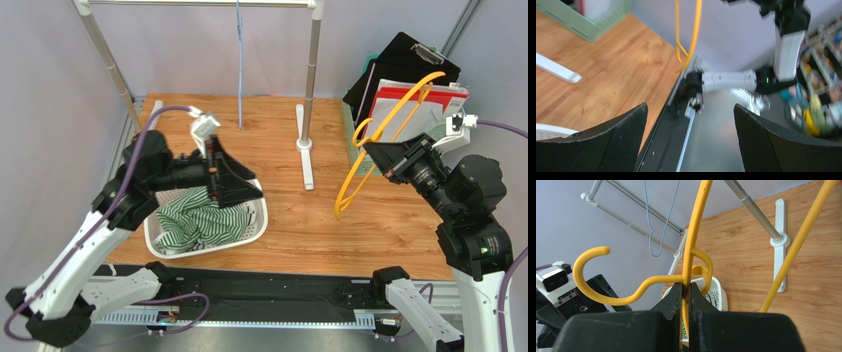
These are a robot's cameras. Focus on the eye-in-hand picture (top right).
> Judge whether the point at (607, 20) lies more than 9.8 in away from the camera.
yes
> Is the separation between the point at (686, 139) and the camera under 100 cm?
yes
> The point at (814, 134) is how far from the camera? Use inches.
Close to 129.7 in.
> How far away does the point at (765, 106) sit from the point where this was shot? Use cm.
91.1 cm or so.
